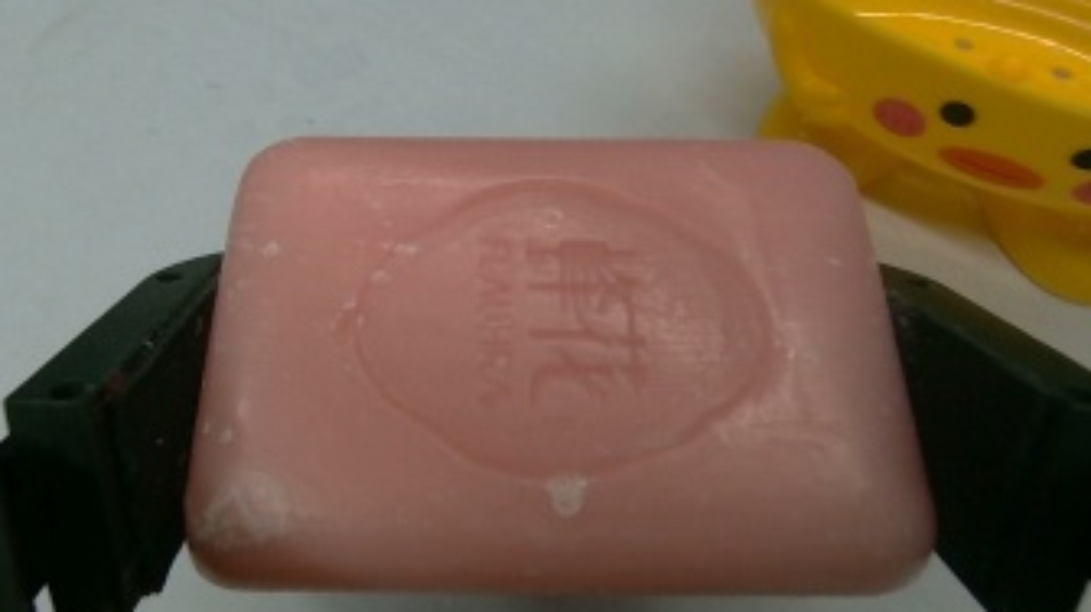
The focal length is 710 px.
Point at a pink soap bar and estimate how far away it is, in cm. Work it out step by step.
Pixel: (555, 382)
Edges: (210, 366), (897, 366)
Span in the image = 897 − 210 = 687 px
True span ≈ 7.2 cm
Distance = focal length × true span / span in the image = 710 × 7.2 / 687 = 7.4 cm
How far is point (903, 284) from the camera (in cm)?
8.4
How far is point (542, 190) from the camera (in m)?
0.080
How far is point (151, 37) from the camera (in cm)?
23.2
